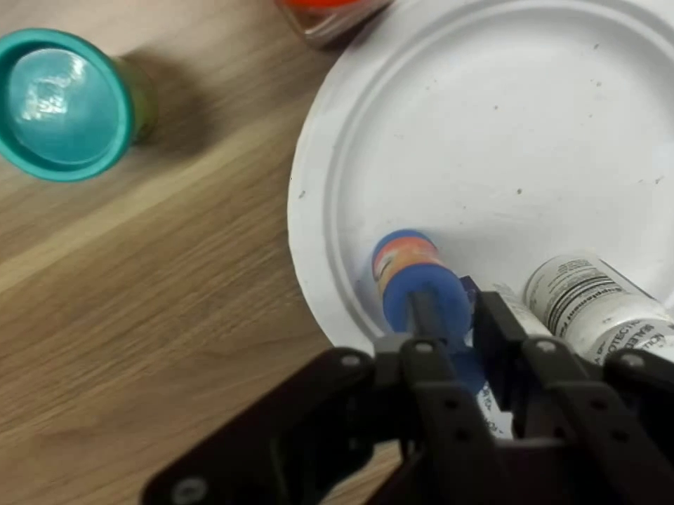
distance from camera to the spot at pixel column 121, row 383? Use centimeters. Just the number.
28.1
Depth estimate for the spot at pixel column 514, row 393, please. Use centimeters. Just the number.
13.3
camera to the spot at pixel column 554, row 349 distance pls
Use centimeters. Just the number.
12.4
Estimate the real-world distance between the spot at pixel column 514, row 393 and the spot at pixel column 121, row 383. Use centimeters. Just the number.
22.1
